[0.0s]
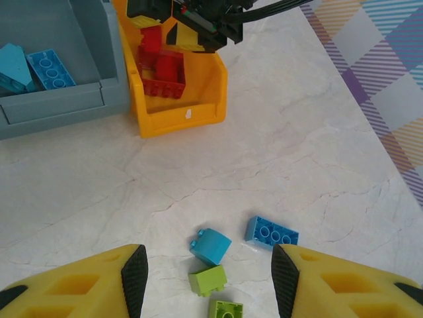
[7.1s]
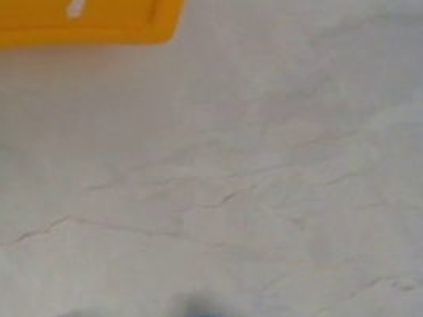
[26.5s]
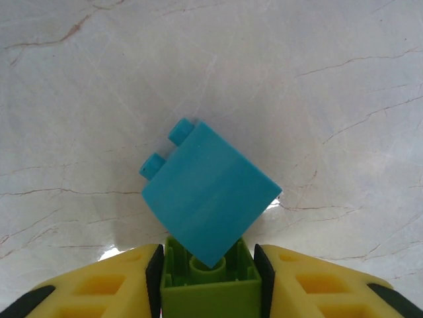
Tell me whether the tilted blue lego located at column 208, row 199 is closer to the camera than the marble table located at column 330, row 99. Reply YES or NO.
YES

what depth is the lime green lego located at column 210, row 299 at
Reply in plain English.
The distance from the camera to the lime green lego located at column 210, row 299 is 75 mm.

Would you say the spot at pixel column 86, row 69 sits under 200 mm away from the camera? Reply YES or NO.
YES

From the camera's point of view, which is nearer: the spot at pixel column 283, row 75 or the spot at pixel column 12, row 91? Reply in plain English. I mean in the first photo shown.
Out of the spot at pixel column 283, row 75 and the spot at pixel column 12, row 91, closest to the camera is the spot at pixel column 12, row 91.

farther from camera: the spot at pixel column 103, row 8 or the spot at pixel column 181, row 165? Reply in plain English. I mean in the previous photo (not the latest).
For the spot at pixel column 103, row 8 versus the spot at pixel column 181, row 165, the deeper object is the spot at pixel column 181, row 165.

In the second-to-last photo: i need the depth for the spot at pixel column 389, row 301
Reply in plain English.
The depth of the spot at pixel column 389, row 301 is 395 mm.

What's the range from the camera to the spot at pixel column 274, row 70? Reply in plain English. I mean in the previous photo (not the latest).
The range from the camera to the spot at pixel column 274, row 70 is 390 mm.

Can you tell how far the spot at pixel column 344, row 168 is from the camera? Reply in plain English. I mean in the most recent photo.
From where the picture was taken, the spot at pixel column 344, row 168 is about 109 mm away.

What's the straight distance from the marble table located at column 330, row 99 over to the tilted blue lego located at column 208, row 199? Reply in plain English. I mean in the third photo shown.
The real-world distance between the marble table located at column 330, row 99 and the tilted blue lego located at column 208, row 199 is approximately 66 mm.

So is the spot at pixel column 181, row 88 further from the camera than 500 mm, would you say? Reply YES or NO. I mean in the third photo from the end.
NO

